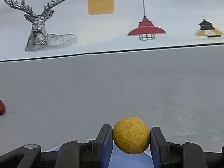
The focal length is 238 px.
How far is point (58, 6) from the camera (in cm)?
52.8
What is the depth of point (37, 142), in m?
0.312
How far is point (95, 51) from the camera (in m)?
0.470
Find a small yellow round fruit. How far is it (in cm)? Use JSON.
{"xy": [130, 135], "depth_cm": 13.1}
